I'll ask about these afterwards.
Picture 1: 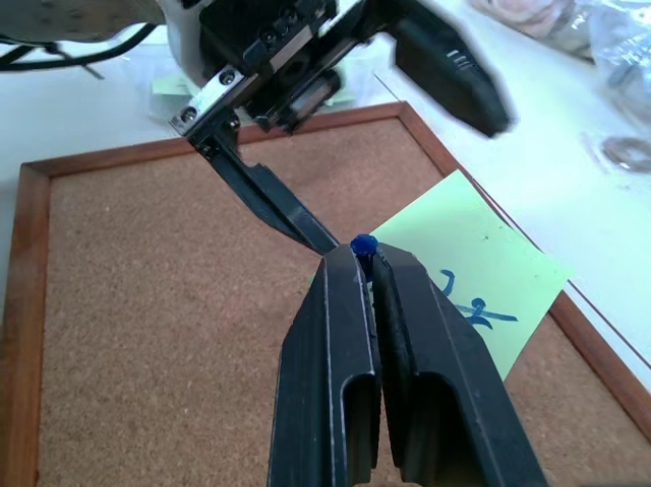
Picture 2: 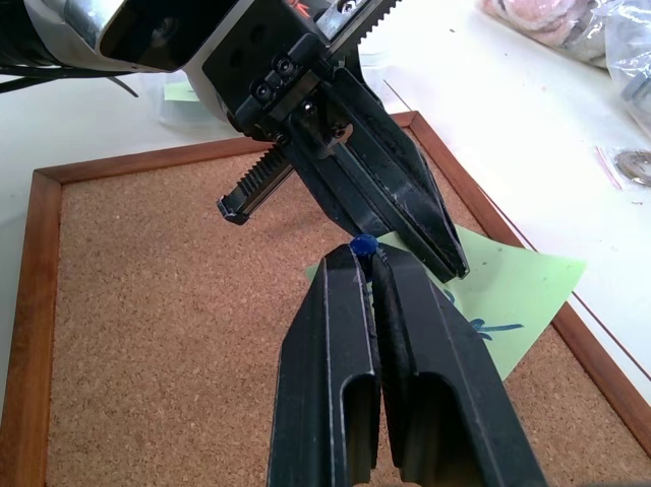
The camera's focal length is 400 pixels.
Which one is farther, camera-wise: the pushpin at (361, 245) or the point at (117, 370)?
Between the point at (117, 370) and the pushpin at (361, 245), the one that lies farther from the camera is the point at (117, 370).

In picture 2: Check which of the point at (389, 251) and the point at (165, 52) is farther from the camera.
Between the point at (389, 251) and the point at (165, 52), the greater distance from the camera belongs to the point at (165, 52).

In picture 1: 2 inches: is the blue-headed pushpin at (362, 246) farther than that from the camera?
yes

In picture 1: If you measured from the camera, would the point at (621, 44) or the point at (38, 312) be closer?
The nearer to the camera, of the point at (621, 44) and the point at (38, 312), is the point at (38, 312).

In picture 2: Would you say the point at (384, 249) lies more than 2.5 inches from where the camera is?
yes

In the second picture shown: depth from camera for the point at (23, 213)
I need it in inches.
The distance from the camera to the point at (23, 213) comes out to 10.1 inches.

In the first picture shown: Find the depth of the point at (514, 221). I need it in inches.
The estimated depth of the point at (514, 221) from the camera is 11.0 inches.

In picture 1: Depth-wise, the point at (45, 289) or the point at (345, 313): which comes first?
Of the point at (45, 289) and the point at (345, 313), the shallower in depth is the point at (345, 313).

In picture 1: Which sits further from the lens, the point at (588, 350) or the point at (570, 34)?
Checking the point at (570, 34) against the point at (588, 350), the farther from the camera turns out to be the point at (570, 34).

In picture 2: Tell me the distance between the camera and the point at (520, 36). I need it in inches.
From the lens, the point at (520, 36) is about 18.6 inches away.

